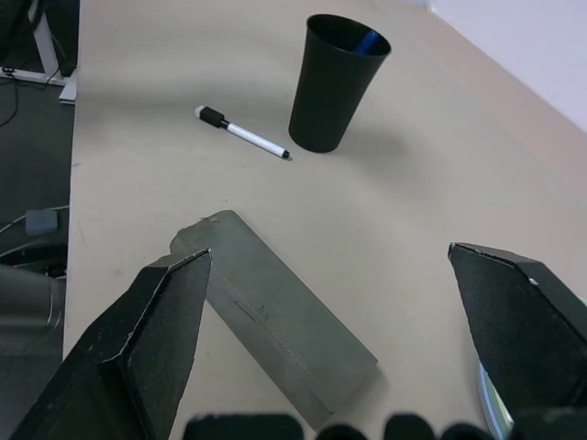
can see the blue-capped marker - true
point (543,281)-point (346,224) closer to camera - point (543,281)
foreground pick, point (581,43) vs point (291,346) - point (291,346)
